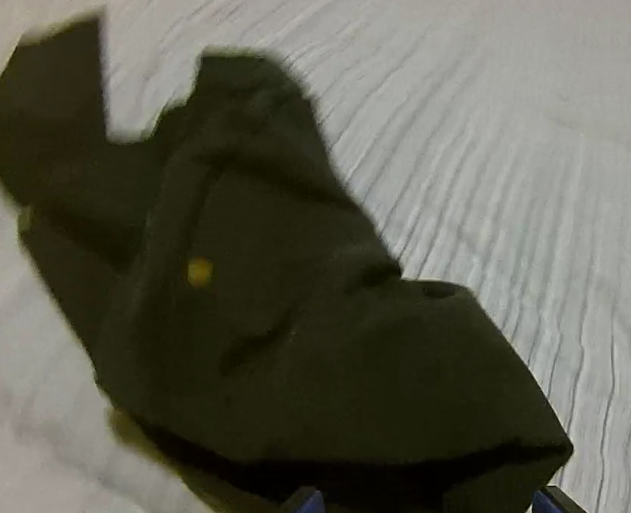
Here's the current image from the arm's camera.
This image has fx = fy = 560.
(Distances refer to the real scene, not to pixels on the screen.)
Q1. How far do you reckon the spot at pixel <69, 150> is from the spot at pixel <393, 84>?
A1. Roughly 35.3 centimeters.

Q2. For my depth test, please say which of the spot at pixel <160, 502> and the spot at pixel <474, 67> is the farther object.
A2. The spot at pixel <474, 67> is the more distant one.

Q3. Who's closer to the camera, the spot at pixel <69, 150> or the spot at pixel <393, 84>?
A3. Looks like the spot at pixel <69, 150>.

